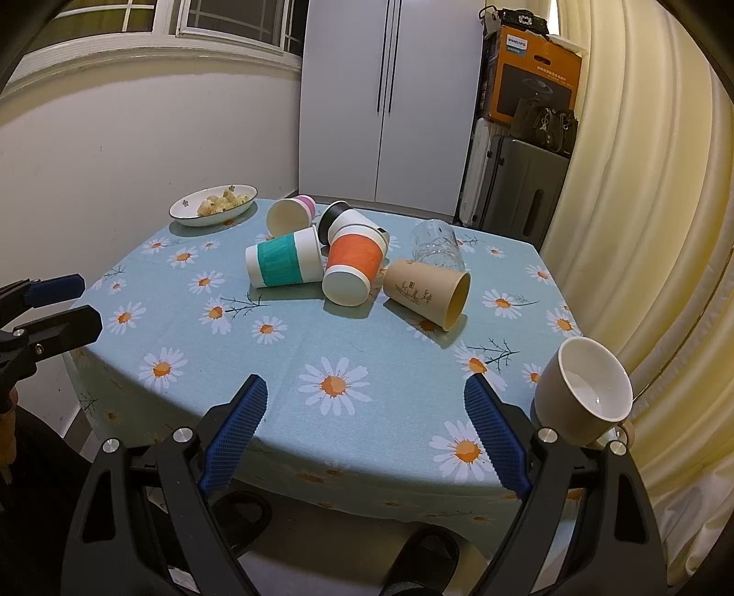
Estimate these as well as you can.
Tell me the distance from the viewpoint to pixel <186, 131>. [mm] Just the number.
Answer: 688
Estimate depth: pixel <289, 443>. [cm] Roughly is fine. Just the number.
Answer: 20
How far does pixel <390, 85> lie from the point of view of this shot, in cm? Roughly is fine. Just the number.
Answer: 120
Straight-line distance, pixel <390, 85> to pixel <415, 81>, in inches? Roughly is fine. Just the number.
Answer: 5
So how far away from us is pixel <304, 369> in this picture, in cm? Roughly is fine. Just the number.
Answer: 26
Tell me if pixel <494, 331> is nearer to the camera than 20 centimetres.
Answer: No.
